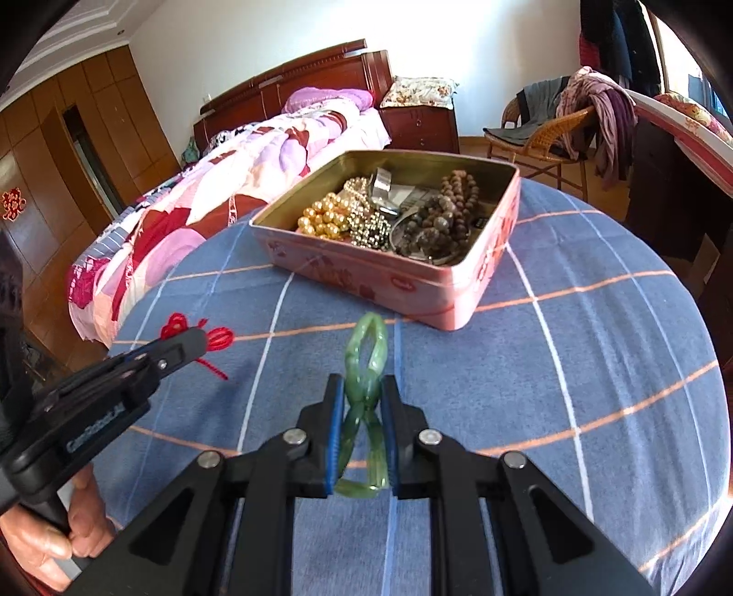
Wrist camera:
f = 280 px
Is the bench at column 596, row 367 nearer to the camera than pixel column 193, row 217, or the other way round? Answer in a sentence.
Answer: The bench at column 596, row 367 is in front.
Tell me the distance between the camera and pixel column 126, row 332. Answer in a sentence.
Answer: I'd estimate 9.7 inches.
What's the distance to pixel column 497, row 272 from the camera position? Answer in a sentence.
Answer: Its depth is about 7.0 inches.
Tell me the distance from the viewpoint to pixel column 484, row 309. Tell me briefly.
Answer: 6.4 inches or so.
Camera distance of pixel column 465, row 133? Answer in a sentence.
Answer: The depth is 72.2 inches.
How far from the camera would you say pixel column 127, row 376 is? Answer in a sentence.
Answer: It's roughly 3.4 inches from the lens.
depth from camera for pixel column 405, row 168
Tell me briefly.
Answer: 10.2 inches from the camera.
What's the as-the-crow-flies distance from pixel column 497, row 272 to the bench at column 596, row 367? Answer in a sentence.
Answer: I'd say 3.7 inches.
